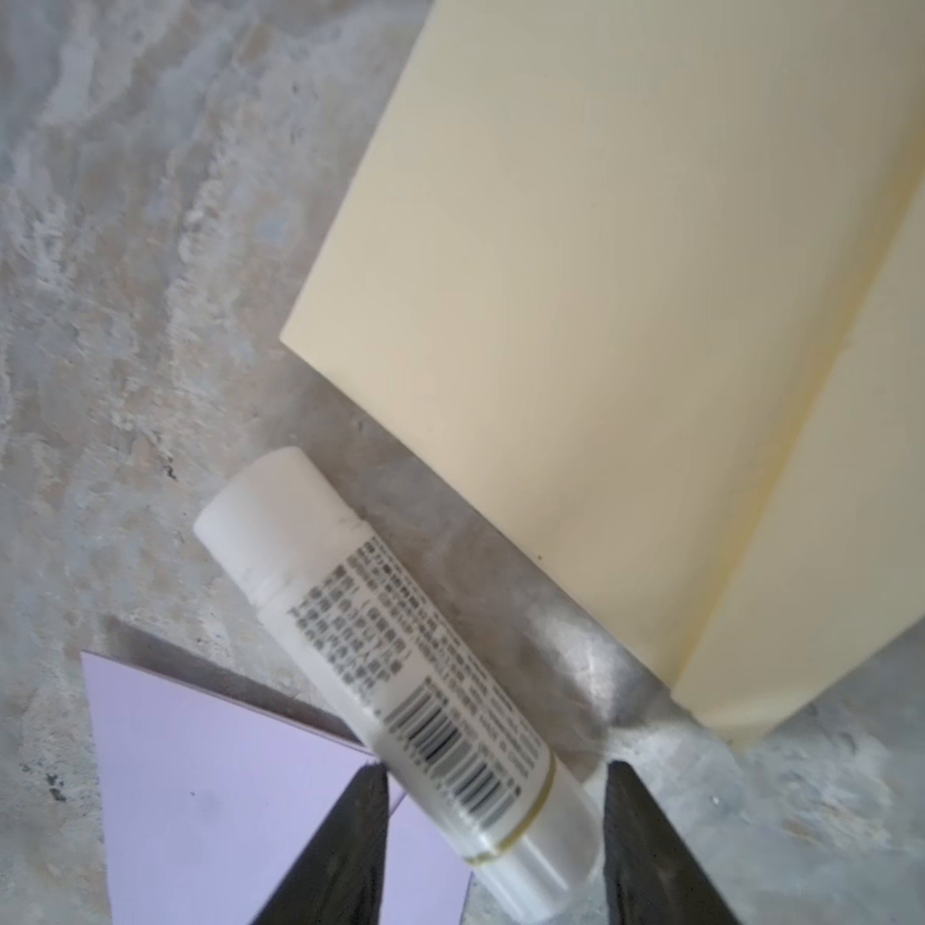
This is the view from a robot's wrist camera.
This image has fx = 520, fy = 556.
[request] In a selfie-style mirrored version of this photo, is the letter on the left side?
[reply] yes
[request] For a narrow frame that holds only half the photo, left or right, which half should go in so the letter is excluded?
[reply] left
